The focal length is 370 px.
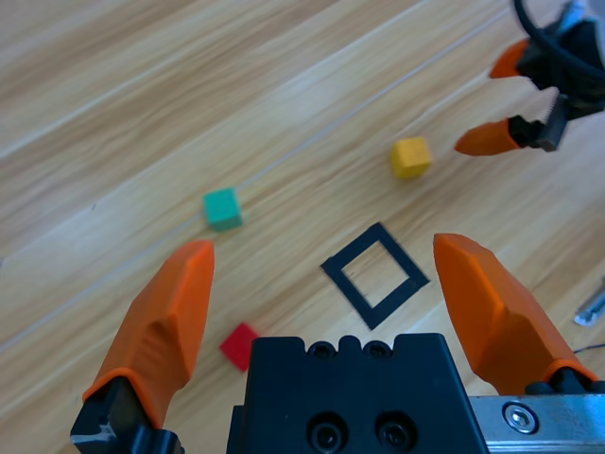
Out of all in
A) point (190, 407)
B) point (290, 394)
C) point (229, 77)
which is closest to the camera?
point (290, 394)

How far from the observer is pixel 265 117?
55.0cm

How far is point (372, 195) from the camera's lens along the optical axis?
51.4 cm

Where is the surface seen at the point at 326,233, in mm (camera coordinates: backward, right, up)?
(-496, 33, -4)

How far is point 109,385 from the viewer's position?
3.04 inches

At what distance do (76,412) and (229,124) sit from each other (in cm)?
41.6

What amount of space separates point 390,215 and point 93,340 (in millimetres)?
411

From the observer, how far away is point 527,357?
9.0 centimetres

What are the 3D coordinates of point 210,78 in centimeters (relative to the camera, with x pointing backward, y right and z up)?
(-57.0, -14.0, 23.3)

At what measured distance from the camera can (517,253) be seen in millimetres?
490

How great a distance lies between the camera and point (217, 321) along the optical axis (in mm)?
461

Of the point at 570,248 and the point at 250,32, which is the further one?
the point at 250,32

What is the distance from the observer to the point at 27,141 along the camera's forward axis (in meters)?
0.536

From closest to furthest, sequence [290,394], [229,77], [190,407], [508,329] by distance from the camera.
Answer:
[290,394] < [508,329] < [190,407] < [229,77]

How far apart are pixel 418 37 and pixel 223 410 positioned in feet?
2.023

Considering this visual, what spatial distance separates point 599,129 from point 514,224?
218 millimetres

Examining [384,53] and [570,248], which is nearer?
[570,248]

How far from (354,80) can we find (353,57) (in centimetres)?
4.6

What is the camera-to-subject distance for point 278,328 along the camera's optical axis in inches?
18.03

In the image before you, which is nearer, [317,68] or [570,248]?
[570,248]

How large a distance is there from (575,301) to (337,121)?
1.301 feet

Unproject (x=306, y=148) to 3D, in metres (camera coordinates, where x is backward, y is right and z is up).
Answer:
(-0.535, 0.007, 0.118)

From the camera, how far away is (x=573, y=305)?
18.45 inches
